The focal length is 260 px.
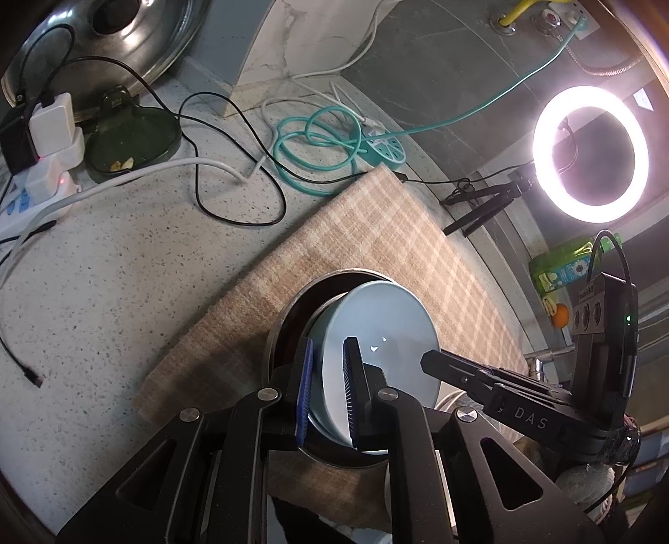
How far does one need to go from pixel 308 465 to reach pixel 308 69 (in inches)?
22.33

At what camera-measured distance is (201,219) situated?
239mm

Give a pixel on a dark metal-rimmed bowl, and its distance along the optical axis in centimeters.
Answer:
(293, 310), 15.1 centimeters

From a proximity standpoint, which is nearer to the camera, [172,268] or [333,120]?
[172,268]

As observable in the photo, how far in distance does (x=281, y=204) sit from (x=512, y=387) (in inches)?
11.52

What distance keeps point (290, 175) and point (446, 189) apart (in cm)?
35.5

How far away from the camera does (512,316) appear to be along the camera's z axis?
21.95 inches

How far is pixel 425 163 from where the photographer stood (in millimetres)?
480

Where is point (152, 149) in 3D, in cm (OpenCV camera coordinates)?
(-20.7, -15.0, 21.9)

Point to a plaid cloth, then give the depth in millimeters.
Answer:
(376,226), 321 millimeters

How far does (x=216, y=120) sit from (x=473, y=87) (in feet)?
1.482

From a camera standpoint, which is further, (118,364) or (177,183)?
(177,183)

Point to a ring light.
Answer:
[590, 155]

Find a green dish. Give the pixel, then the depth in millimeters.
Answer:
[130,138], 205 millimeters

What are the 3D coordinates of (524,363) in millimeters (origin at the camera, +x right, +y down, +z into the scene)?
(459, 201, 452)

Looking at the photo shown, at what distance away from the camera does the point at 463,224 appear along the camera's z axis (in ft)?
1.443

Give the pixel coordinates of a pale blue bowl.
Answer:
(389,331)

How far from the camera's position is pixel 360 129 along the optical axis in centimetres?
32.8

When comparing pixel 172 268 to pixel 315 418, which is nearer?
pixel 315 418

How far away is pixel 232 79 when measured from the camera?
0.261 m

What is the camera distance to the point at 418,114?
427 mm

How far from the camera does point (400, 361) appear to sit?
17.4cm
